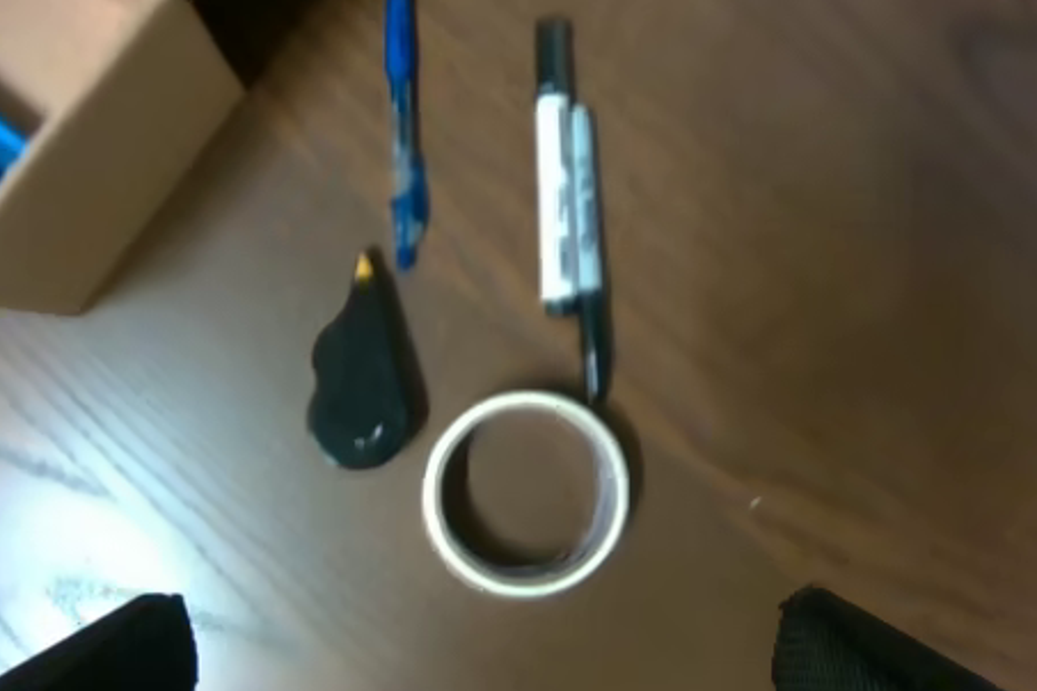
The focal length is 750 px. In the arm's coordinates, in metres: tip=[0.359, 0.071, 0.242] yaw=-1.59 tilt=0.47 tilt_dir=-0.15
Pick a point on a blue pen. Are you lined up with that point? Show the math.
Blue pen: at (408, 179)
Going straight down, the gripper lands at: (443, 472)
Error right in the picture ≈ -0.018 m
Error up in the picture ≈ 0.135 m
Picture right, in the arm's axes = (cos(yaw), sin(yaw)) = (cos(-1.59), sin(-1.59)) = (-0.019, -1.000)
Picture up, in the arm's axes = (-sin(yaw), cos(yaw)) = (1.000, -0.019)
Move = error right × picture right + error up × picture up = -0.018 × (-0.019, -1.000) + 0.135 × (1.000, -0.019) = (0.135, 0.015) m
Target = tip + move = (0.359, 0.071) + (0.135, 0.015) = (0.494, 0.086) m
Length of the move = √(0.135² + 0.015²) = 0.136 m
Lined up (within 0.02 m)? 0.136 ≥ 0.02, so no
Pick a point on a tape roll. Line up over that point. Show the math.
Tape roll: at (541, 580)
Going straight down, the gripper lands at: (443, 472)
Error right in the picture ≈ 0.044 m
Error up in the picture ≈ -0.047 m
Picture right, in the arm's axes = (cos(yaw), sin(yaw)) = (cos(-1.59), sin(-1.59)) = (-0.019, -1.000)
Picture up, in the arm's axes = (-sin(yaw), cos(yaw)) = (1.000, -0.019)
Move = error right × picture right + error up × picture up = 0.044 × (-0.019, -1.000) + (-0.047) × (1.000, -0.019) = (-0.048, -0.043) m
Target = tip + move = (0.359, 0.071) + (-0.048, -0.043) = (0.311, 0.028) m
Length of the move = √((-0.048)² + (-0.043)²) = 0.064 m
Lined up to begin with (within 0.02 m)? 0.064 ≥ 0.02, so no
